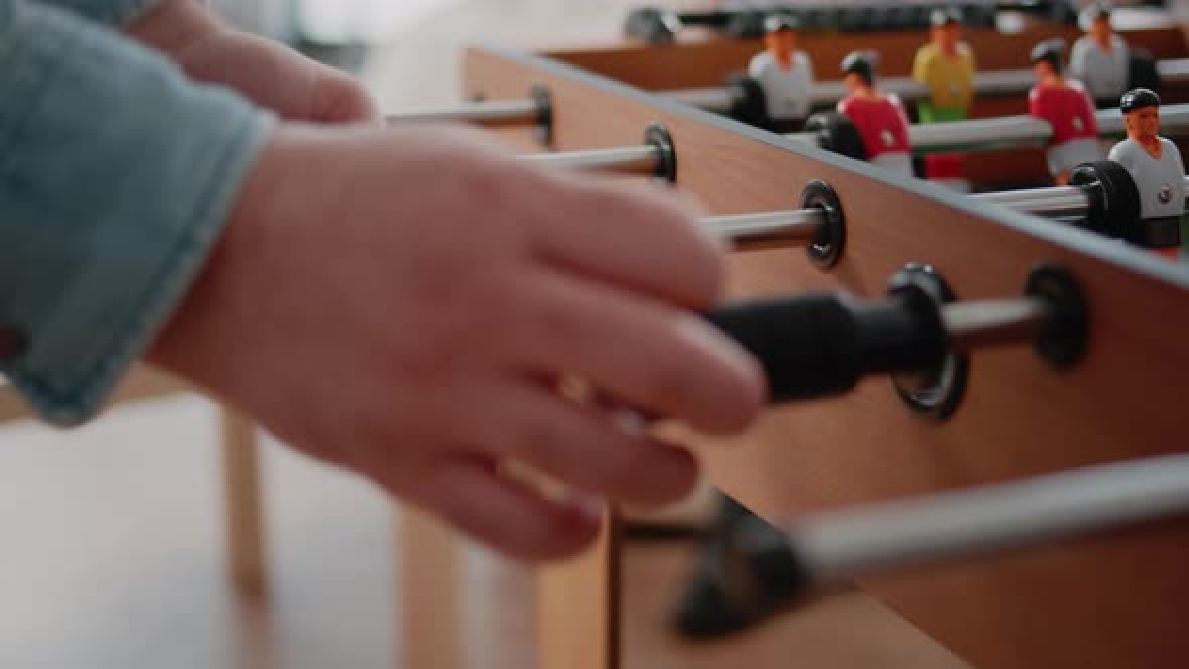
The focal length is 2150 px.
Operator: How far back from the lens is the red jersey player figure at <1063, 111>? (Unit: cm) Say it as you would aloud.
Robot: One hundred centimetres
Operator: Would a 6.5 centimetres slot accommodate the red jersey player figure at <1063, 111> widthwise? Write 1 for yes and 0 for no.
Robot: 1
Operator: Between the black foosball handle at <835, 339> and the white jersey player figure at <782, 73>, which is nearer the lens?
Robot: The black foosball handle
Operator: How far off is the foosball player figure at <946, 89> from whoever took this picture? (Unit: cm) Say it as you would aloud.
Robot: One hundred eleven centimetres
